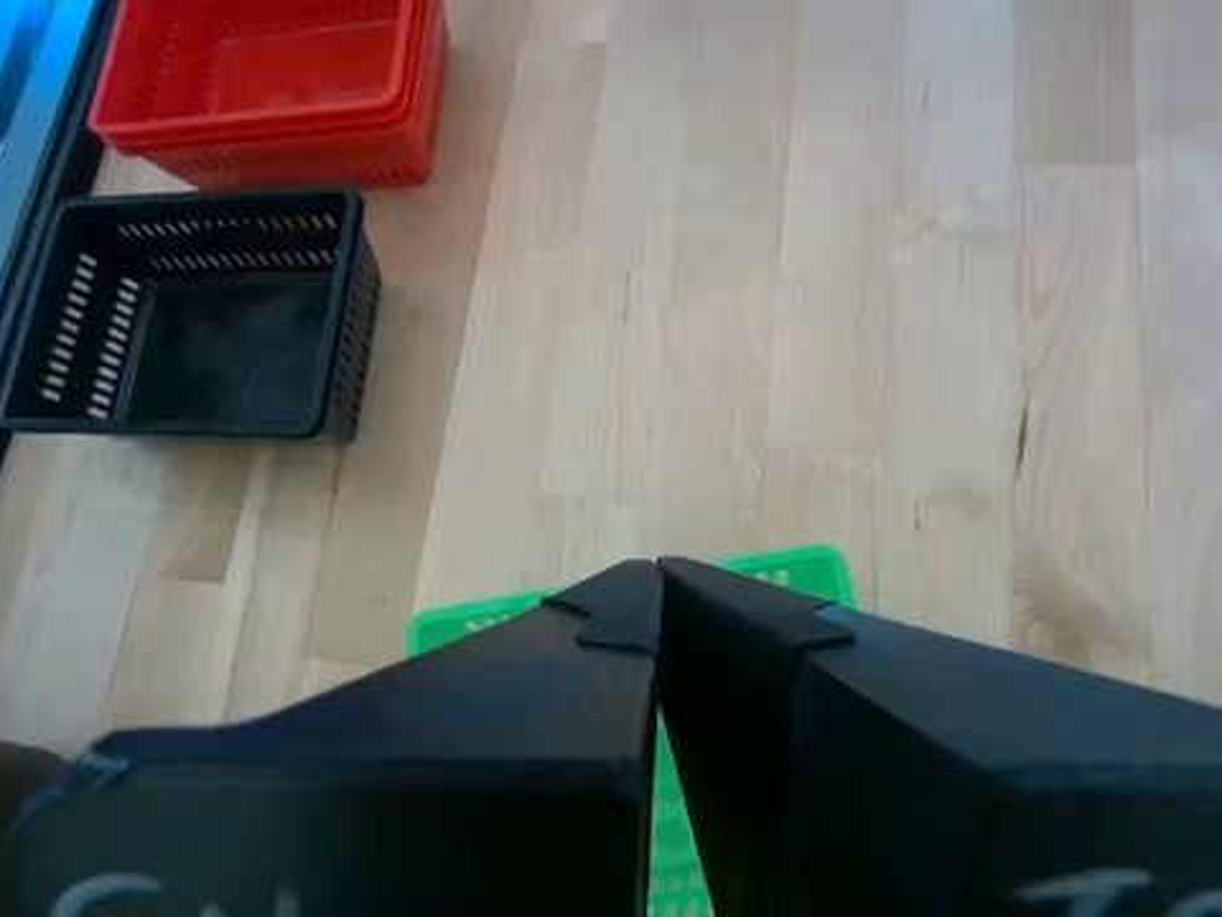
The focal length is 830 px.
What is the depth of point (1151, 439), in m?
0.287
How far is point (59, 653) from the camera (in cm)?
35.3
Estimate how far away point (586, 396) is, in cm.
33.4
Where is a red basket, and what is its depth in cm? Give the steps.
Position in the image: (263, 90)
Opposite edges: (98, 94), (439, 94)
Span in the image = 439 − 98 = 341 px
Real span ≈ 16.0 cm
Distance from the camera = focal length × real span ÷ span in the image = 830 × 16.0 ÷ 341 = 38.9 cm
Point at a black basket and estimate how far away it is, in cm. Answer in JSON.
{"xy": [199, 317], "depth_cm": 40.2}
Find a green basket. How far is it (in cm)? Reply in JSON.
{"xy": [805, 569], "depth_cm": 26.3}
